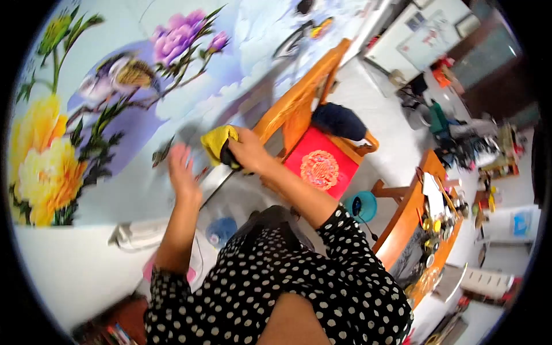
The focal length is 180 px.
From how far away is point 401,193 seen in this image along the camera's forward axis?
0.874 meters

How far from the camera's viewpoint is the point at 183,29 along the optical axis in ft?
0.740

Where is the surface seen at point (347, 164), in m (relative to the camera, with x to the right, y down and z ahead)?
(0.448, 0.010, 1.049)

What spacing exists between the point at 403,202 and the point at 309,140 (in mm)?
673

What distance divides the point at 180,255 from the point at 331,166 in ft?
3.065

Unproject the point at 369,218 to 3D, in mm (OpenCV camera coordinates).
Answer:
(774, 463, 1277)

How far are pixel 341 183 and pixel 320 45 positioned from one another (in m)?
0.814

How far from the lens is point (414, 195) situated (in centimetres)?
76.5

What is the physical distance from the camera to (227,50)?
1.221 ft

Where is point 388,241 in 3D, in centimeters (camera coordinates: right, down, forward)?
(58.9, 41.4, 72.2)

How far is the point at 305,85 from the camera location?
18.12 inches

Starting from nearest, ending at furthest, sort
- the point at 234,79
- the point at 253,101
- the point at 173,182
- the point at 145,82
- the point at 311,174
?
the point at 145,82
the point at 173,182
the point at 234,79
the point at 253,101
the point at 311,174

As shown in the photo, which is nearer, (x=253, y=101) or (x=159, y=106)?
(x=159, y=106)

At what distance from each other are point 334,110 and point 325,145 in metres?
0.230

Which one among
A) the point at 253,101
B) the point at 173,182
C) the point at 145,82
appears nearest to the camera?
the point at 145,82

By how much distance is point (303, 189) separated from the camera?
13.00 inches

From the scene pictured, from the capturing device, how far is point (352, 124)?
0.878 metres

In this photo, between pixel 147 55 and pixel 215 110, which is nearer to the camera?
pixel 147 55

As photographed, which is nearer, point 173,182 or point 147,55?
point 147,55

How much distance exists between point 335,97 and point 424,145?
1242 millimetres

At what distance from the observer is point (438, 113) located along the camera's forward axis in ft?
4.781

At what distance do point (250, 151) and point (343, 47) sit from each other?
554 millimetres

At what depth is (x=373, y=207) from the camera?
127.9 centimetres
